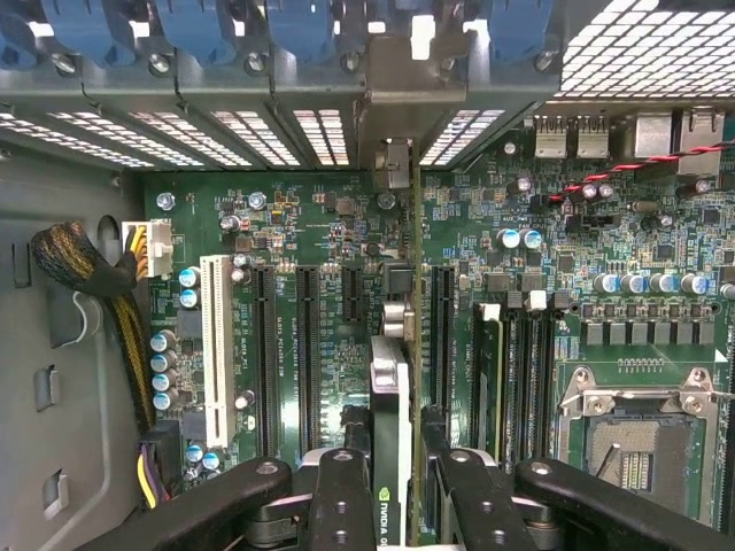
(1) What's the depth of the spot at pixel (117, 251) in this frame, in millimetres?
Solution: 194 millimetres.
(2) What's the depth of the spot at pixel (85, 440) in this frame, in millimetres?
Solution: 174 millimetres.
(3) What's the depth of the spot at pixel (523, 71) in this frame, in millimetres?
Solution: 96 millimetres.
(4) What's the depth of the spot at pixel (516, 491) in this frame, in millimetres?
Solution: 96 millimetres.
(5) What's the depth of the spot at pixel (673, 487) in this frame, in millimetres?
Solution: 216 millimetres.
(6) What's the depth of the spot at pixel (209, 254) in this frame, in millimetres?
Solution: 207 millimetres.
